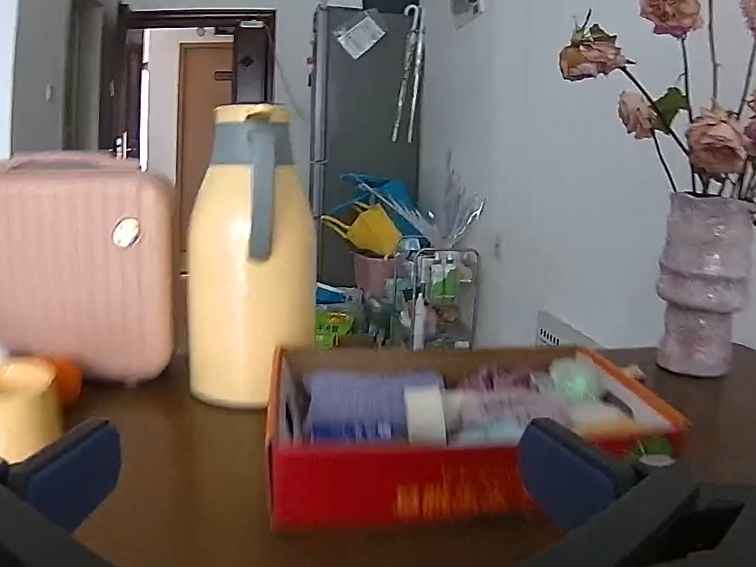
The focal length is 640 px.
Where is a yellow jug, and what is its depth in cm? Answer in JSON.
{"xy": [249, 278], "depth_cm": 61.3}
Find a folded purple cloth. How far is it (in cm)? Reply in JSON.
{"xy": [374, 400], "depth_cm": 57.1}
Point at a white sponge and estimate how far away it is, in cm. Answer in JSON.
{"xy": [425, 413], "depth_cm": 50.7}
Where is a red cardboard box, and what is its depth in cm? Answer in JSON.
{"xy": [413, 492], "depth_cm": 41.2}
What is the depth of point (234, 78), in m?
4.784
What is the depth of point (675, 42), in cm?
104.1
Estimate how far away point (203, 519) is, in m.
0.427
